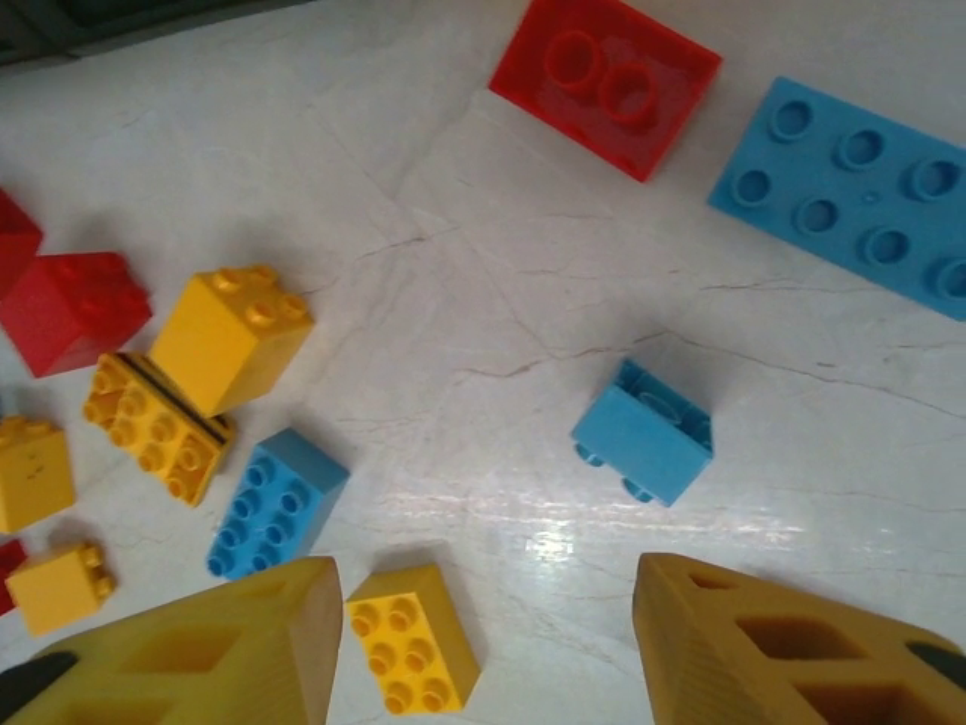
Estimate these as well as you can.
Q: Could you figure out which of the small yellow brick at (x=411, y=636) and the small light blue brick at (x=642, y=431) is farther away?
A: the small yellow brick
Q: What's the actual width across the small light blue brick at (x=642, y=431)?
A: ~3.2 centimeters
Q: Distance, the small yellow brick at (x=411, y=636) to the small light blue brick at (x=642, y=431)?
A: ~11.7 centimeters
